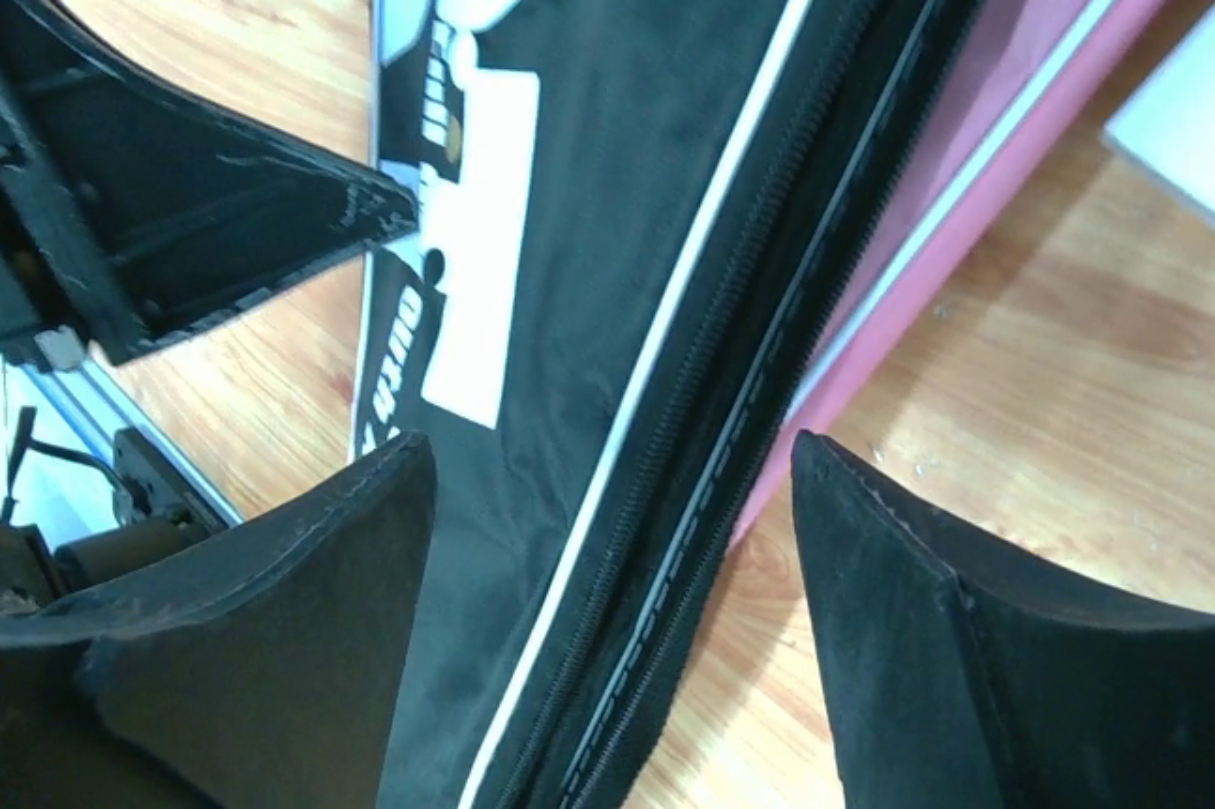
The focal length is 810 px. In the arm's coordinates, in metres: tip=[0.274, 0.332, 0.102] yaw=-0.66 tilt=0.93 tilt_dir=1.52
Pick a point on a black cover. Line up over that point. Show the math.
Black cover: at (663, 76)
Spot straight below the gripper: (637, 432)
Gap right in the picture: about 0.004 m
Gap up in the picture: about 0.069 m
Picture right, in the arm's axes = (cos(yaw), sin(yaw)) = (cos(-0.66), sin(-0.66)) = (0.790, -0.613)
Picture up, in the arm's axes = (-sin(yaw), cos(yaw)) = (0.613, 0.790)
Move = gap right * picture right + gap up * picture up = 0.004 * (0.790, -0.613) + 0.069 * (0.613, 0.790) = (0.045, 0.052) m
New position = tip + move = (0.274, 0.332) + (0.045, 0.052) = (0.319, 0.384) m
Length of the move = sqrt(0.045^2 + 0.052^2) = 0.069 m
Lined up to begin with (within 0.02 m)? 0.069 >= 0.02, so no
